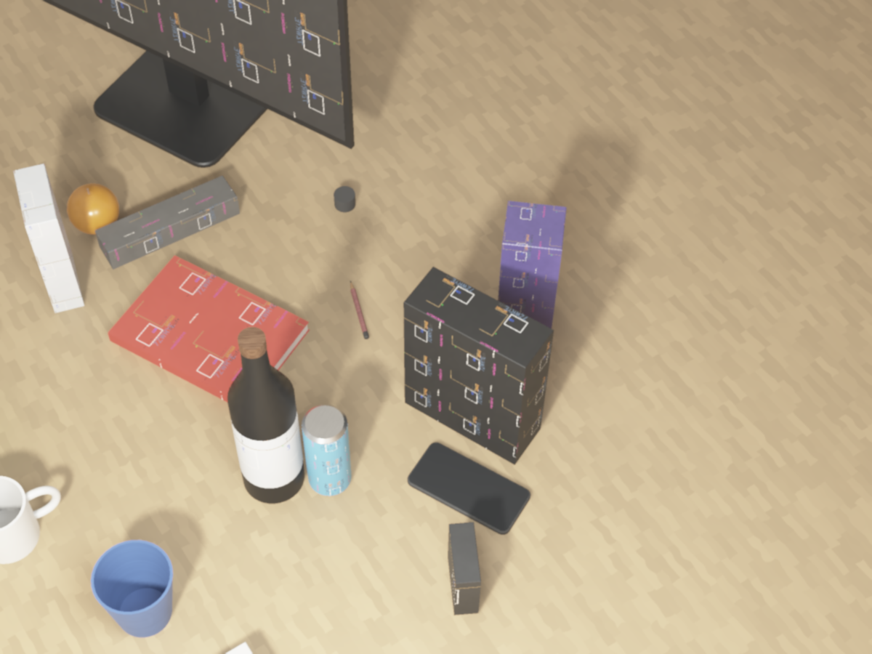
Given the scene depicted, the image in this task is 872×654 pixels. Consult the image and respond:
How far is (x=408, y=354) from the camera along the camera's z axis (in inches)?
70.06

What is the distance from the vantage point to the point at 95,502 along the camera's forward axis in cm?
179.3

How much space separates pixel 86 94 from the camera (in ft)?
7.144

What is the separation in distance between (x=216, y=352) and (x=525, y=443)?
0.414 metres

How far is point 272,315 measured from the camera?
6.336ft

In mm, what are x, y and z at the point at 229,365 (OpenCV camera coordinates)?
(-263, 49, 1886)

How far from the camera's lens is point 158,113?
214.4 cm

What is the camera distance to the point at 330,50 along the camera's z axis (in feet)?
6.123

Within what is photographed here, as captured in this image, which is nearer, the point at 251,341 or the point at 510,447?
the point at 251,341

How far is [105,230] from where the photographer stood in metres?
1.984

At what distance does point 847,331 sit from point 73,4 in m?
1.176

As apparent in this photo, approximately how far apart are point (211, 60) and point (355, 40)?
296mm

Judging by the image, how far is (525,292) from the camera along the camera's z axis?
184.6cm

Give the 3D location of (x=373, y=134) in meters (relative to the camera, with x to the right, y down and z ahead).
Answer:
(-0.090, -0.278, 2.139)

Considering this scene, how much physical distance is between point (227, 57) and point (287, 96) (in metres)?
0.099

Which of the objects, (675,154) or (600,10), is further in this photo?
(600,10)

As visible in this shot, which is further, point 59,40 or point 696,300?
point 59,40
